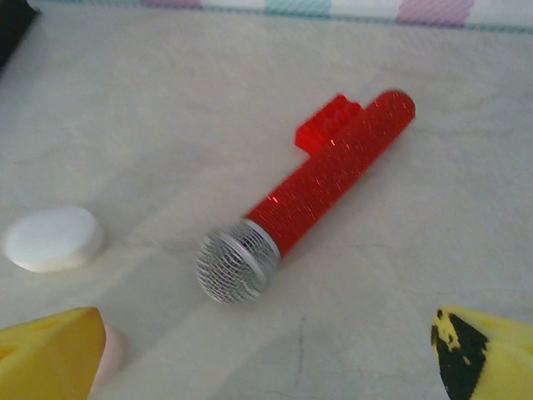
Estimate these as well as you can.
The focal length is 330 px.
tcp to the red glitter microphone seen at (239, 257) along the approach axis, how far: 8.6cm forward.
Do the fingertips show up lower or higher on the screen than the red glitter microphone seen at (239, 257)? In the image, the fingertips appear lower than the red glitter microphone seen at (239, 257).
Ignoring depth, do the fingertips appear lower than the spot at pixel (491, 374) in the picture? No.
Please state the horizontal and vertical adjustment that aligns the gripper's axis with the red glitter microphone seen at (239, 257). It's 1.5cm to the left and 3.9cm down in the gripper's frame.
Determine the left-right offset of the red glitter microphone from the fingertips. Close to 1.5cm to the left.
